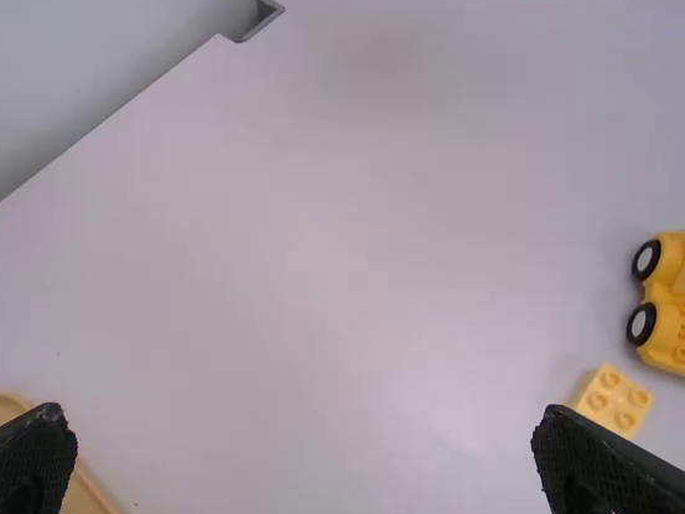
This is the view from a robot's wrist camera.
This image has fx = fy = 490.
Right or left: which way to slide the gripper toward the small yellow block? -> right
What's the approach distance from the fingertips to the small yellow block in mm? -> 142
